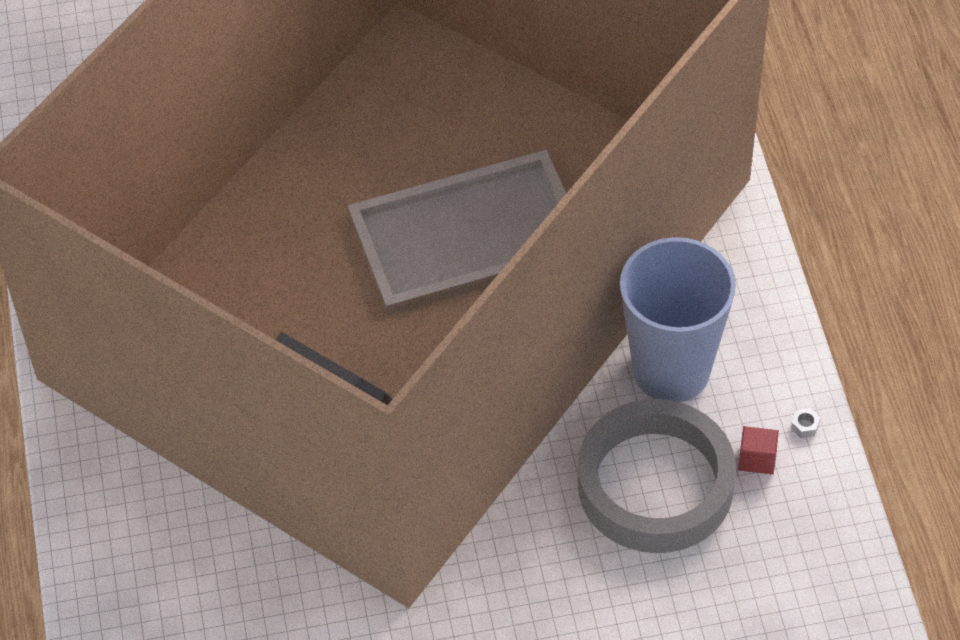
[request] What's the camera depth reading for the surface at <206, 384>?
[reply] 1.44 metres
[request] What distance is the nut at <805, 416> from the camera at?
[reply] 1.57 metres
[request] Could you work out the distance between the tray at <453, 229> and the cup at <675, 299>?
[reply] 0.17 metres
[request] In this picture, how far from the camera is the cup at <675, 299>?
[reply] 1.58 metres
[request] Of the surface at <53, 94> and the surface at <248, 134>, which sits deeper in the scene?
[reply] The surface at <248, 134>
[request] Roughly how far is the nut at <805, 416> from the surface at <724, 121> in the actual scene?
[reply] 0.20 metres
